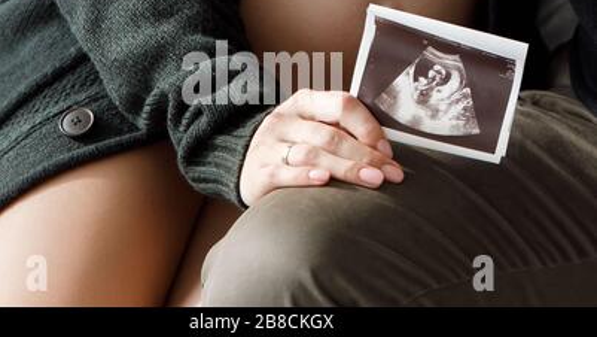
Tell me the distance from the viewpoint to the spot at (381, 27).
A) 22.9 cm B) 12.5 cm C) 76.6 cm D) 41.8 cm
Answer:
C) 76.6 cm
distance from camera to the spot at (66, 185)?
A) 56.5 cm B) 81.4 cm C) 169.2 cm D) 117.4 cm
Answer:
B) 81.4 cm
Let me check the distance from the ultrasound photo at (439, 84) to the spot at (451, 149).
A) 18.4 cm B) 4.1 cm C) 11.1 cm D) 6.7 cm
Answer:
B) 4.1 cm
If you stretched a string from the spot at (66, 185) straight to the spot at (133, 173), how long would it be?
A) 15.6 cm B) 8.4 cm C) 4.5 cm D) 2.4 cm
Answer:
C) 4.5 cm
